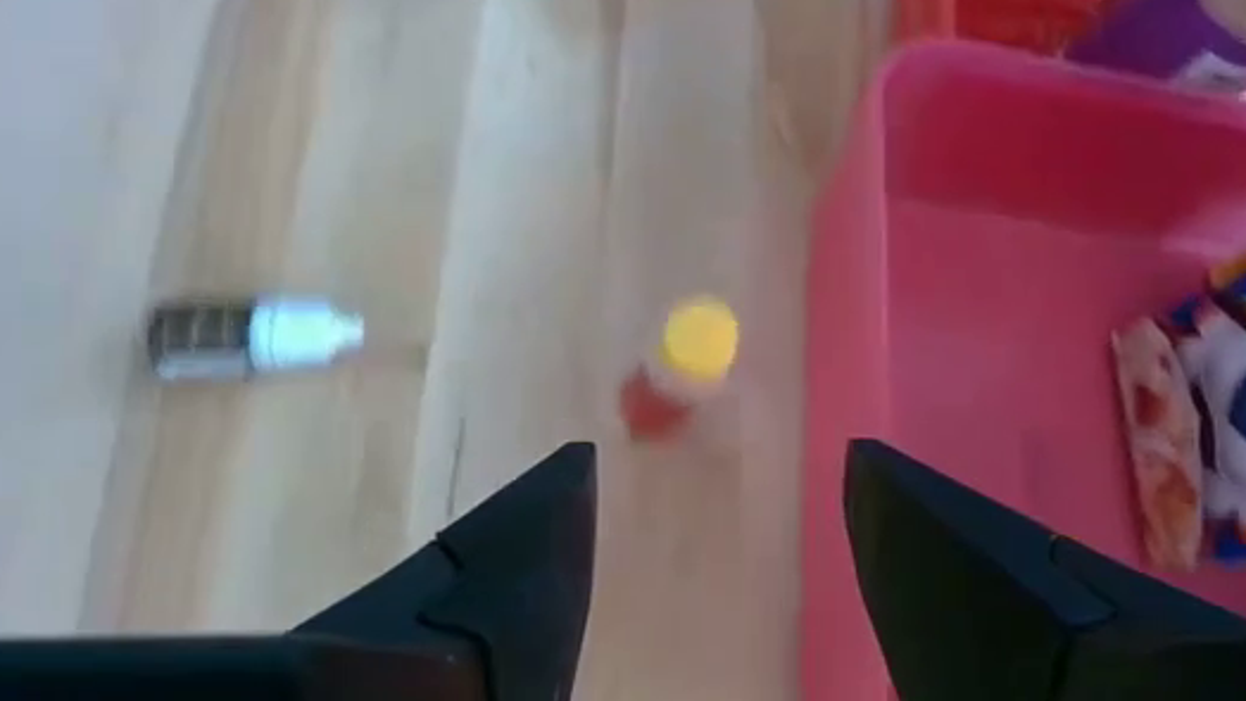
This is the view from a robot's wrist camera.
**Question:** Could you check which is nearer to the camera, the pink bin or the red bottle located at (686, 371)? Reply in plain English.
**Answer:** The red bottle.

**Question:** Ignore everything else; how wide is the grey bottle located at (253, 338)? Report lengths in inches. Reply in plain English.
**Answer:** About 0.8 inches, judging by the image.

**Question:** What's the camera's distance to the grey bottle located at (253, 338)? Report lengths in inches. Reply in plain English.
**Answer:** 7.6 inches, roughly.

